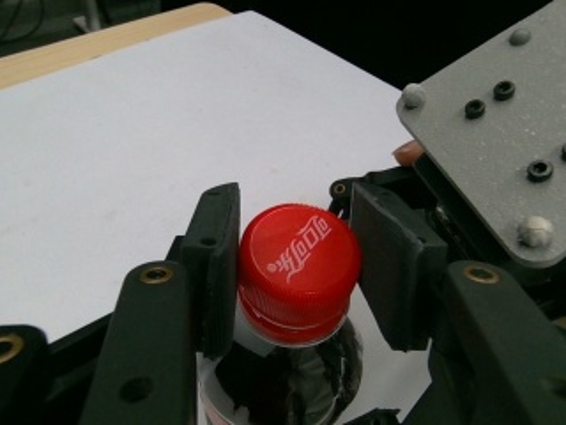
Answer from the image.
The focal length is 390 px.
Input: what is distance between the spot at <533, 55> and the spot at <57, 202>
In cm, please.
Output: 32.9 cm.
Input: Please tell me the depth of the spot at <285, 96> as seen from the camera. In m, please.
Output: 0.449 m.
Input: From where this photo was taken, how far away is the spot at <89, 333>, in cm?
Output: 7.0 cm.
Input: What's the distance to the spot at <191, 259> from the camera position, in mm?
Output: 78 mm.
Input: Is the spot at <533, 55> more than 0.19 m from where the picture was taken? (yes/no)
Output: No.
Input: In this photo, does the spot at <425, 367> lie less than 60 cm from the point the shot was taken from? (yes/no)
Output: Yes.
